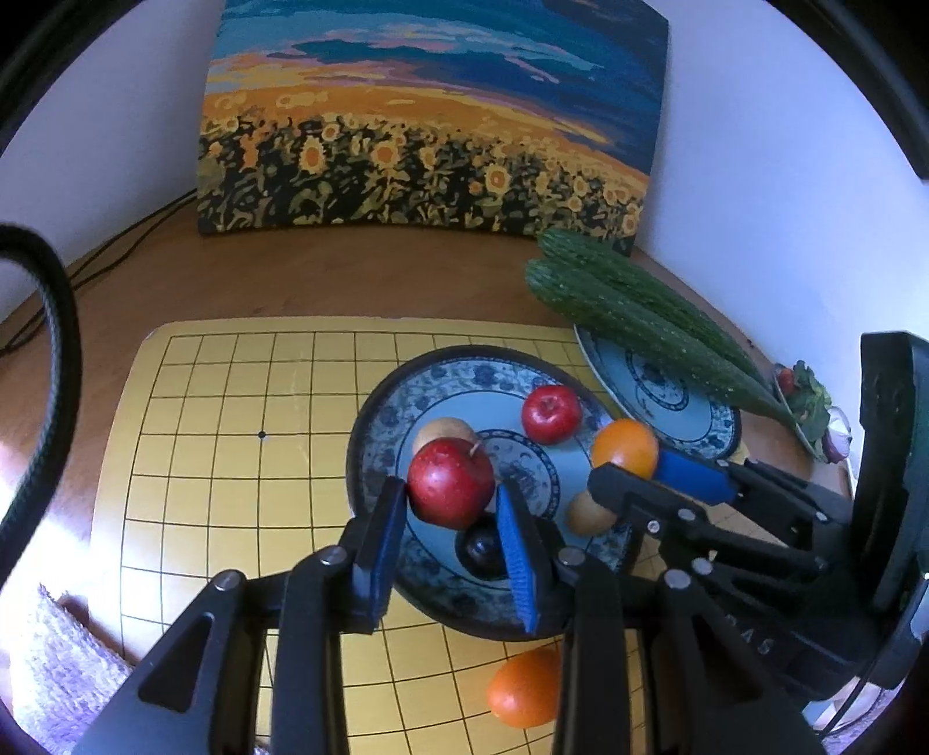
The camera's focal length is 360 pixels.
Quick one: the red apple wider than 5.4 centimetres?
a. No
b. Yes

a

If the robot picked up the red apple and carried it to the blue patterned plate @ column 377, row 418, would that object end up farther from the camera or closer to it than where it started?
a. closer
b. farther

b

